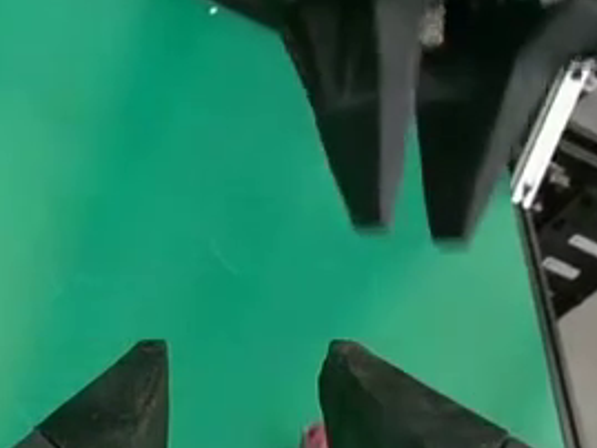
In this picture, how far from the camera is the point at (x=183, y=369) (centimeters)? roughly 43.2 centimeters
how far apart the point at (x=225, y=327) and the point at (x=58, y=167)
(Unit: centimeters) roughly 16.2 centimeters
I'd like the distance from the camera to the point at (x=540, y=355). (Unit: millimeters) roughly 628 millimeters
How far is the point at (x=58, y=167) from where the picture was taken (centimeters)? roughly 48.6 centimeters
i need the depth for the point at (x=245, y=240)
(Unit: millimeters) roughly 536 millimeters
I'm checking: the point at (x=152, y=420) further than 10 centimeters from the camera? no
